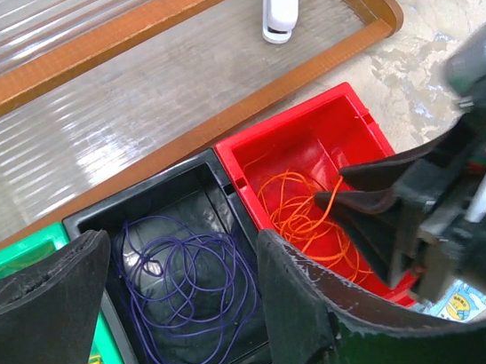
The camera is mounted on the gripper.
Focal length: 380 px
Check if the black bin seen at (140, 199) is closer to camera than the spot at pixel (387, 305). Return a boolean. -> False
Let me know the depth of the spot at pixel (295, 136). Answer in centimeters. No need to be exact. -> 34 centimeters from the camera.
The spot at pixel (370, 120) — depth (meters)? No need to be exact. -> I'd say 0.30 meters.
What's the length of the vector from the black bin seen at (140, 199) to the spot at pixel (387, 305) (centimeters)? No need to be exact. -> Somewhere around 23 centimeters.
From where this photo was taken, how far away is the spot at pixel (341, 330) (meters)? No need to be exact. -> It's 0.07 meters away.
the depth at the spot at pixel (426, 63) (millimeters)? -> 445 millimeters, roughly.
